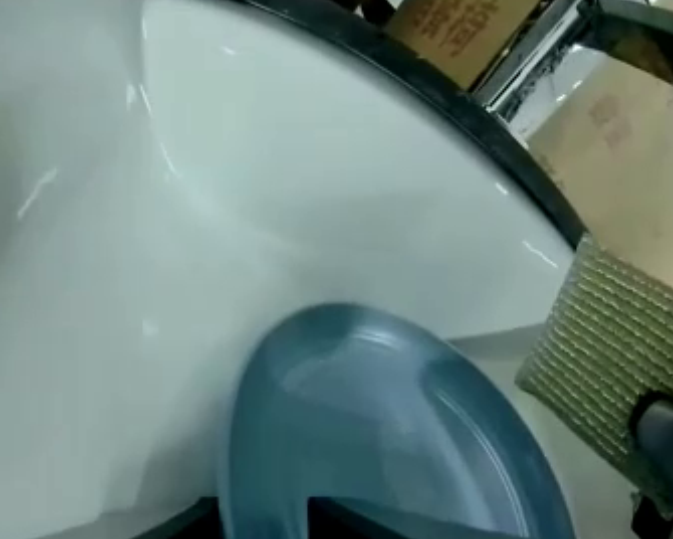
how far is the spot at [133, 89] from the spot at [338, 230] in real life
Give it in mm. A rough figure will do. Digits only.
Answer: 129
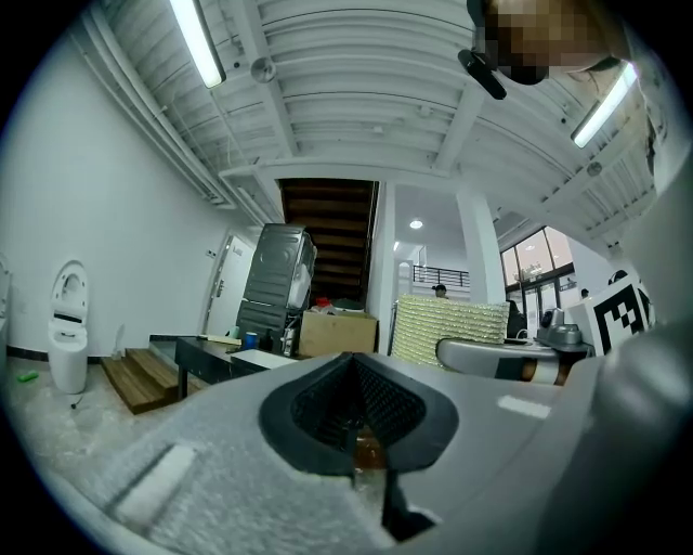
how far is the spot at [368, 234] from the spot at [300, 141] in real life
Give it in mm. A rough figure will do. Digits only.
Answer: 1514
